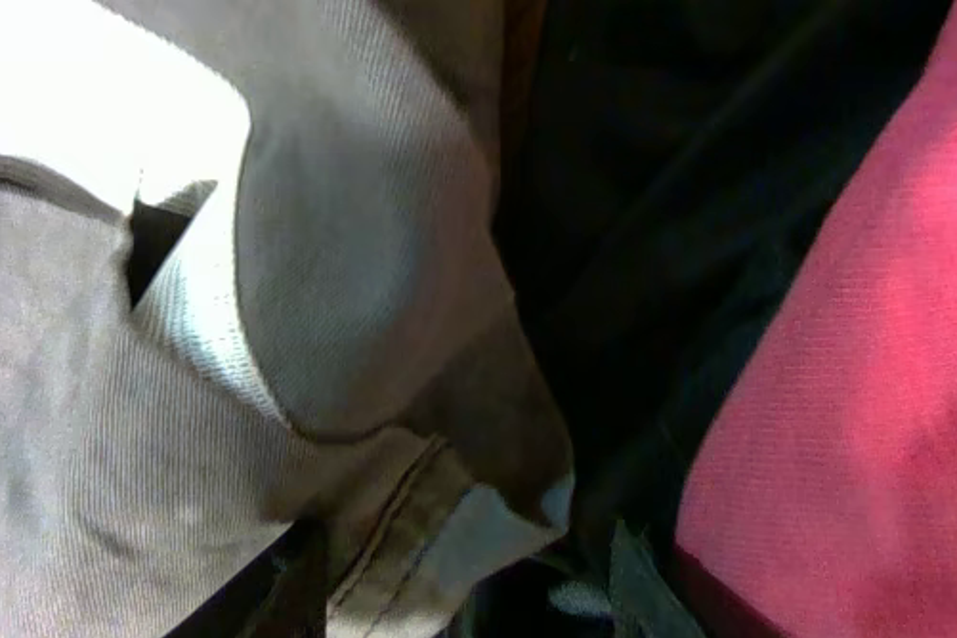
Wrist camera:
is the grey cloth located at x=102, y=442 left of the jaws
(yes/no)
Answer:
Yes.
